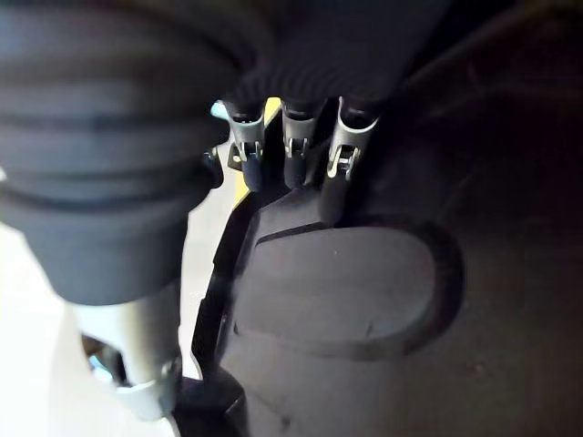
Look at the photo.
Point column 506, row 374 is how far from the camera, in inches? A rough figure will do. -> Estimated at 4 inches.
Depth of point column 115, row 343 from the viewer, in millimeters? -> That's 75 millimeters.
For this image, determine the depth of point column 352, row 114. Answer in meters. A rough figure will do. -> It's roughly 0.11 meters from the lens.
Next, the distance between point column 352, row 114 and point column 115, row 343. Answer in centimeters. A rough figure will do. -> Just about 11 centimeters.
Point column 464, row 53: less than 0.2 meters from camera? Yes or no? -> Yes.
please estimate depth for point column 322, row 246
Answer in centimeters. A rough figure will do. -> Depth: 16 centimeters.
